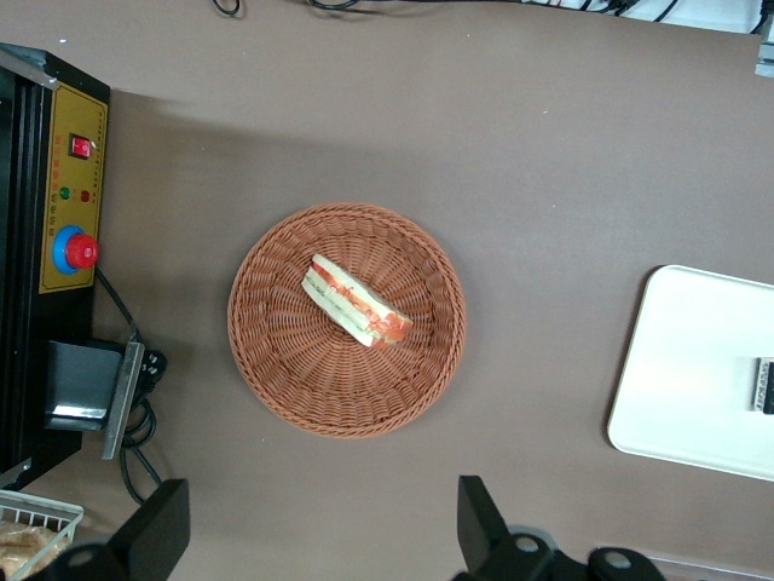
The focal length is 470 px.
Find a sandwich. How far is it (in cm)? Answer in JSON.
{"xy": [354, 303], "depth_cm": 51.9}
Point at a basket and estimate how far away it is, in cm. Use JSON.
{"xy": [338, 387], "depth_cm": 62.7}
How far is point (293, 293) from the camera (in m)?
0.610
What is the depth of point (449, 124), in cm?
60.1
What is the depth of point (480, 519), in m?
0.118
